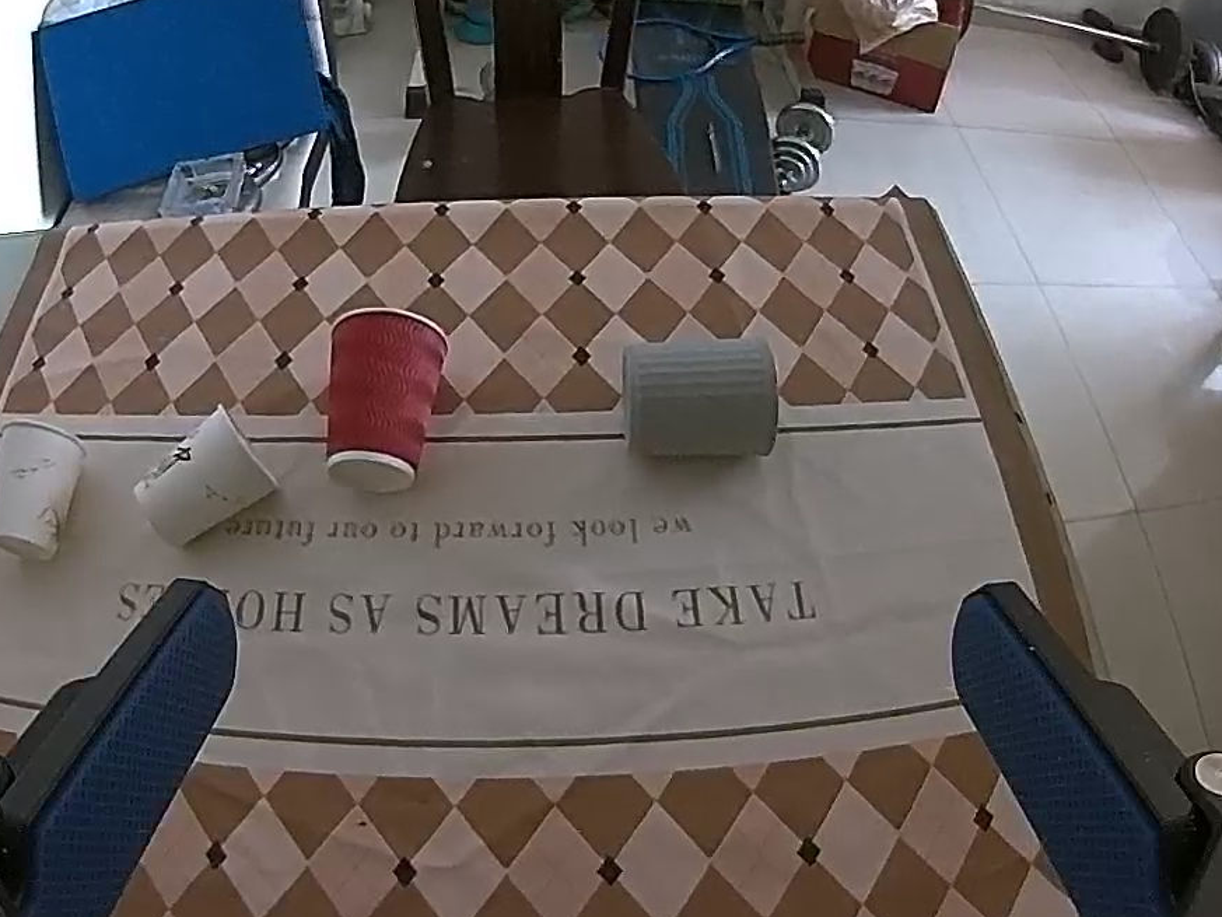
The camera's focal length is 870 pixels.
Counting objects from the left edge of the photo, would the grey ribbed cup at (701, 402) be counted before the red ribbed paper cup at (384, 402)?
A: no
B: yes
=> A: no
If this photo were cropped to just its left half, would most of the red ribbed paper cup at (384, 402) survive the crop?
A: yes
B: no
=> A: yes
